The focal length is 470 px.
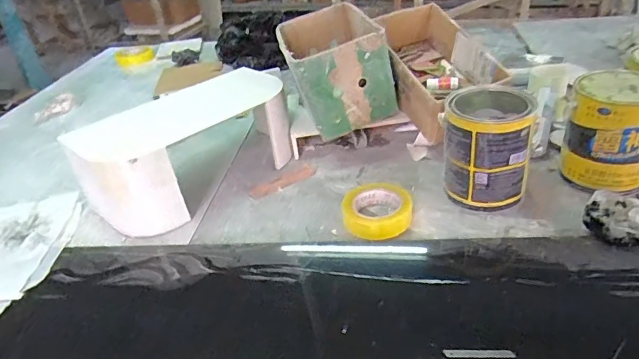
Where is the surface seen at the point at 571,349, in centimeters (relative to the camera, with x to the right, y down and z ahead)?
(29.8, 20.1, 52.6)

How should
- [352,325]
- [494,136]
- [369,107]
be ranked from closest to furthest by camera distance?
[352,325]
[494,136]
[369,107]

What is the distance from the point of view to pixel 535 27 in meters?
1.642

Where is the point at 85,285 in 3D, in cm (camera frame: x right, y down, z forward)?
(-34.8, 16.0, 72.7)

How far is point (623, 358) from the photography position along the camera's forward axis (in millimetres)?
506

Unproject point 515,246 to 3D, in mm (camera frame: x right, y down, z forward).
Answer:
(292, 99, 670)

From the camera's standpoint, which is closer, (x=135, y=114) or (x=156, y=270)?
(x=156, y=270)

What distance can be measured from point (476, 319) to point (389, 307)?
0.368 ft

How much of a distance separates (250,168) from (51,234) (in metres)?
0.357

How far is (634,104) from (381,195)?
16.49 inches

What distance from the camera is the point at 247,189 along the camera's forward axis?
0.892 m

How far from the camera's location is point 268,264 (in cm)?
70.5

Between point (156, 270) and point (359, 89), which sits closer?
point (156, 270)

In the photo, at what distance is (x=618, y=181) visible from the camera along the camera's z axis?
0.733 m

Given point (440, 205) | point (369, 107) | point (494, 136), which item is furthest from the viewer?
point (369, 107)

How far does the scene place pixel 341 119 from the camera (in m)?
0.880

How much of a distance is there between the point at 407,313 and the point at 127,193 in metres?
0.495

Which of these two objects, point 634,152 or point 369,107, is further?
point 369,107

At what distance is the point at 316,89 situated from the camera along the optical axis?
2.707 feet

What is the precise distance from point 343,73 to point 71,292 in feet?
1.797

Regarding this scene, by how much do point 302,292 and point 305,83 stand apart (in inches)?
14.56

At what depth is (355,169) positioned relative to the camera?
3.039 ft

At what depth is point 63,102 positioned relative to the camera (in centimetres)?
130.6
